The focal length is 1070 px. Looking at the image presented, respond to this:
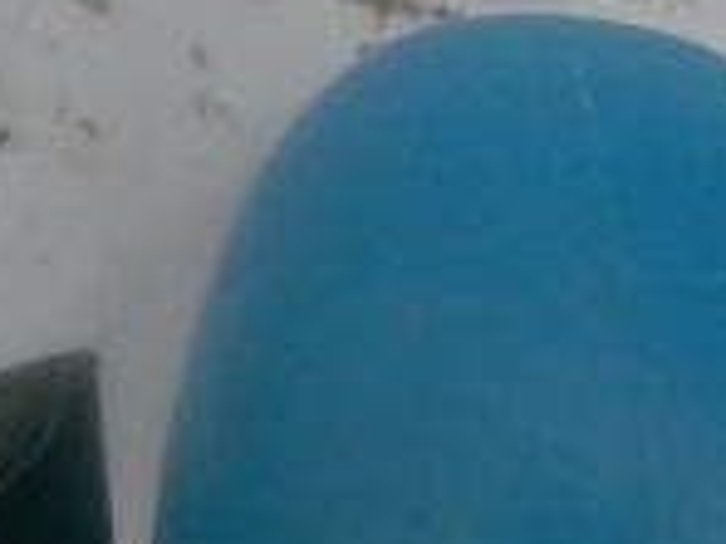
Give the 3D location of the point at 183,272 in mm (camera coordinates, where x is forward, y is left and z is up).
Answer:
(217, 36, 0)

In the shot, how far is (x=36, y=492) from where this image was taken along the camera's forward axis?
85 millimetres

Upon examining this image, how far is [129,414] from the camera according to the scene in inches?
8.62

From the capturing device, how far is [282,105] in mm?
214

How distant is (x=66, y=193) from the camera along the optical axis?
0.700 feet

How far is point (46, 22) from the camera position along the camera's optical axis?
21.0 centimetres

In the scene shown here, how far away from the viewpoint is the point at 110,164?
0.21 m

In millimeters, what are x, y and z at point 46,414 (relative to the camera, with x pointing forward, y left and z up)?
(90, 27, -12)

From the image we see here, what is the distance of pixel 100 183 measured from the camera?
0.21 meters

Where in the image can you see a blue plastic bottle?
(571, 468)

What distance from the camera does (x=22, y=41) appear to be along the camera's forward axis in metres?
0.21
